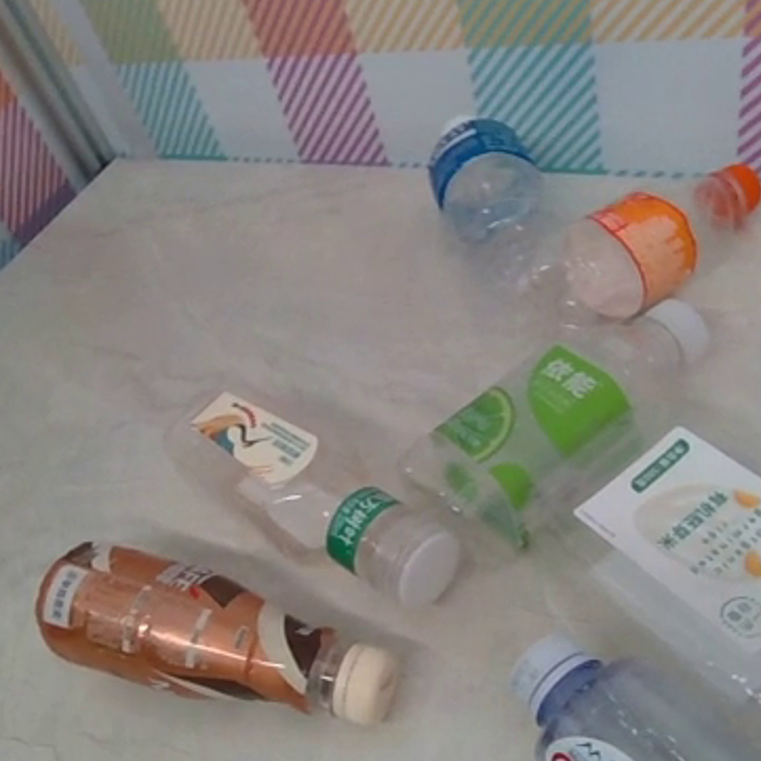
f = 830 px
If the arm reached for the image centre instead of the copper-labelled bottle near 171,627, which way would it need to shift to reach the copper-labelled bottle near 171,627, right or left? -> left
As a diptych made by cutting this image in two, which panel omits the copper-labelled bottle near 171,627, left or right? -> right
